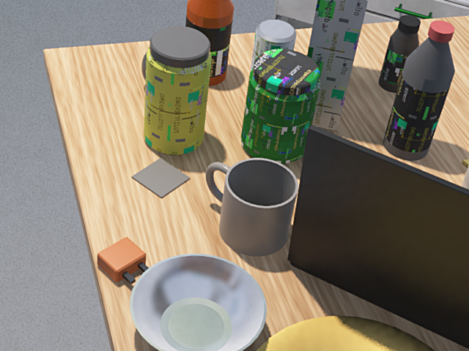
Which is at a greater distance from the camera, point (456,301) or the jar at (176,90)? jar at (176,90)
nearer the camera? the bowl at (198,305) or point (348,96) bowl at (198,305)
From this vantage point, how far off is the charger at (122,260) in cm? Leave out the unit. 92.6
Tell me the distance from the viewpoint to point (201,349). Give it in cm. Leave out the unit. 86.8
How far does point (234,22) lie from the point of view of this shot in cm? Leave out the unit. 295.0
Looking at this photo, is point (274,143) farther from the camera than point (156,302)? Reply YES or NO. YES
